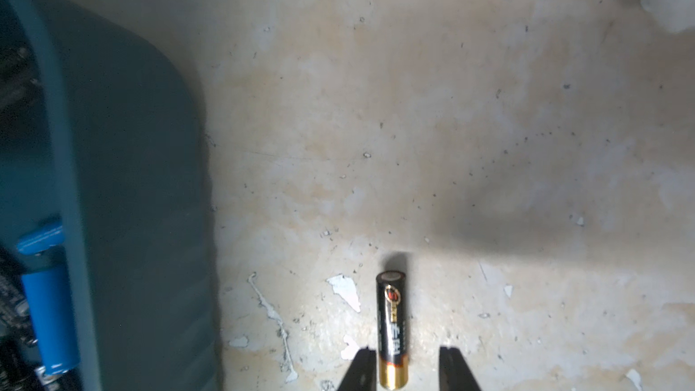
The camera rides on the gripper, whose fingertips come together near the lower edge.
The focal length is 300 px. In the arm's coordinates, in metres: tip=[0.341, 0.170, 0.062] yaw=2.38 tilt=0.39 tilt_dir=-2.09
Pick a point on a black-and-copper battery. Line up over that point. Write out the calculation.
Black-and-copper battery: pixel (392, 279)
Spot straight below the gripper: (413, 299)
Offset right in the image: about -0.010 m
Offset up in the image: about 0.013 m
Image right, in the arm's axes = (cos(yaw), sin(yaw)) = (cos(2.38), sin(2.38)) = (-0.724, 0.690)
Image up, in the arm's axes = (-sin(yaw), cos(yaw)) = (-0.690, -0.724)
Move = offset right * image right + offset up * image up = -0.010 * (-0.724, 0.690) + 0.013 * (-0.690, -0.724) = (-0.002, -0.016) m
Target = tip + move = (0.341, 0.170) + (-0.002, -0.016) = (0.339, 0.154) m
Length of the move = sqrt((-0.002)^2 + (-0.016)^2) = 0.016 m
Already lined up (within 0.02 m)? 0.016 < 0.02, so yes
